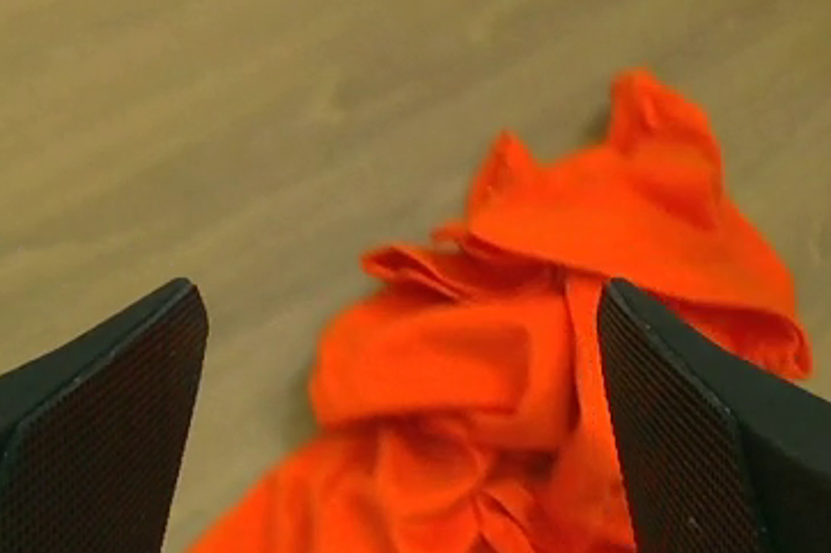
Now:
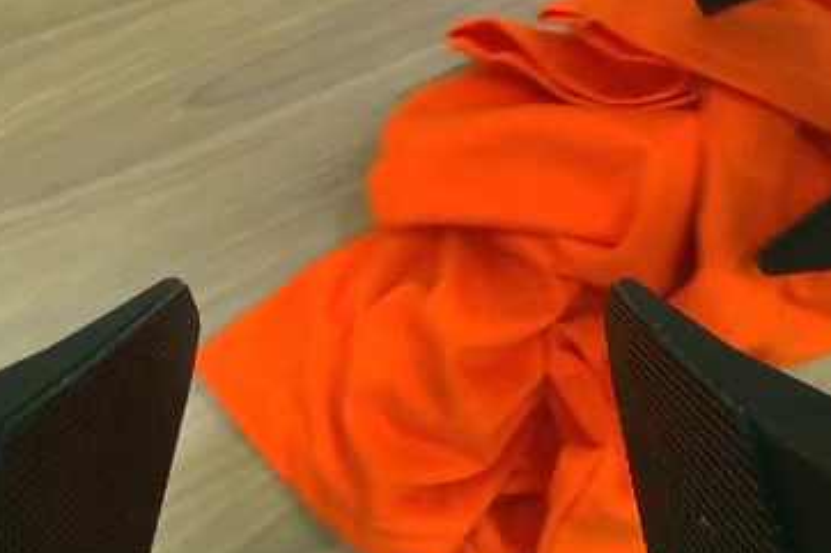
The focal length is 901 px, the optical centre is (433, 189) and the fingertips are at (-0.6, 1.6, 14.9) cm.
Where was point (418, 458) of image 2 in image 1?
out of view
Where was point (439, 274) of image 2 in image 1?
[377, 461]
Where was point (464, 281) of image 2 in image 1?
[398, 463]
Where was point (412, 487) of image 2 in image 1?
out of view
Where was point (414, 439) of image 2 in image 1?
out of view
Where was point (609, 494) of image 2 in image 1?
out of view
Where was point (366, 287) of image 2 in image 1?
[316, 484]
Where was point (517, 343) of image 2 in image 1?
[451, 506]
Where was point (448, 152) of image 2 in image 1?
[372, 356]
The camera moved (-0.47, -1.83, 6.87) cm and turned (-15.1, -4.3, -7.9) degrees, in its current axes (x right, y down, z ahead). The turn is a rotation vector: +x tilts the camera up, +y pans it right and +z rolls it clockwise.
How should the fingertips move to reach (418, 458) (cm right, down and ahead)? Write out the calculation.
Match in image 1: out of view, so can't triangulate
Depth ≈ 27.2 cm
Right of the camera = (x - centre x) × depth / focal length = (418 - 433) × 27.2 / 901 = -0.5 cm
Down from the camera = (y - centre y) × depth / focal length = (458 - 189) × 27.2 / 901 = 8.1 cm
From the fingertips = (right, down, depth) - fingertips = (-0.5, 8.1, 27.2) - (-0.6, 1.6, 14.9) = (0.1, 6.5, 12.3) cm
Would closing now pinch that exact spot? no
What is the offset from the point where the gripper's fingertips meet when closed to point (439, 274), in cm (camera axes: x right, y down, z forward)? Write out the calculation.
Match in image 1: (377, 461)
Lens distortion: small
With the camera's turn undone = (377, 461) rotated by (15.1, 4.3, 7.9) degrees = (427, 211)
Shift in y = 211 - 274 = -63 px
Pixels from centre = 211 - 189 = 22 px
Depth = (focal length × move down - pixels from centre × move ahead) / shift = (901 × (-1.83) - 22 × 6.87) / (-63) = (-1648.83 - 151.14) / (-63) = -1799.97 / (-63) = 28.6 cm
Right of the camera = (x - centre x) × depth / focal length = (439 - 433) × 28.6 / 901 = 0.2 cm
Down from the camera = (y - centre y) × depth / focal length = (274 - 189) × 28.6 / 901 = 2.7 cm
From the fingertips = (right, down, depth) - fingertips = (0.2, 2.7, 28.6) - (-0.6, 1.6, 14.9) = (0.8, 1.1, 13.7) cm
Would closing now pinch that exact spot? no
